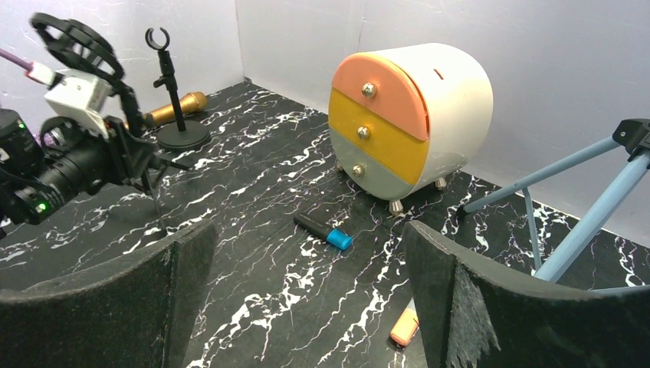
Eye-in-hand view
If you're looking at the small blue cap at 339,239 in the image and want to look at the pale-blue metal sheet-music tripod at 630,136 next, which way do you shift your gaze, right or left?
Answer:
right
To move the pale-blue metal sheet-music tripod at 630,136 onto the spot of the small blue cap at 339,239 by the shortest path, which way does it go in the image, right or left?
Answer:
left
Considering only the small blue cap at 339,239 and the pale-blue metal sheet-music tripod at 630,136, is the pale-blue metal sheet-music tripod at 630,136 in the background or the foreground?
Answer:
the foreground
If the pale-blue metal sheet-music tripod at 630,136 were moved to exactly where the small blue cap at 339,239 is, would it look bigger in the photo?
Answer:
no
